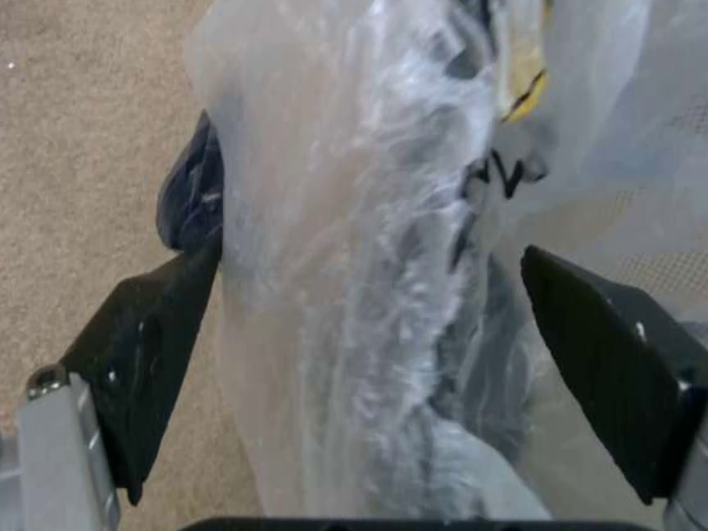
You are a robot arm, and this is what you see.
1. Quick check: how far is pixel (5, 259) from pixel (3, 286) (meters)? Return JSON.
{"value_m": 0.016}
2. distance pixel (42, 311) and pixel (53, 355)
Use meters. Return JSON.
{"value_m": 0.027}
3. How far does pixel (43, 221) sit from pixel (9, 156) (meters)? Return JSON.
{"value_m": 0.049}
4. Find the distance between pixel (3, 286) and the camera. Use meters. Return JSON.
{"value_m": 0.289}
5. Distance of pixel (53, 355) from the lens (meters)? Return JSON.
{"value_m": 0.290}
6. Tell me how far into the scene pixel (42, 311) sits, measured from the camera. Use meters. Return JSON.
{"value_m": 0.292}
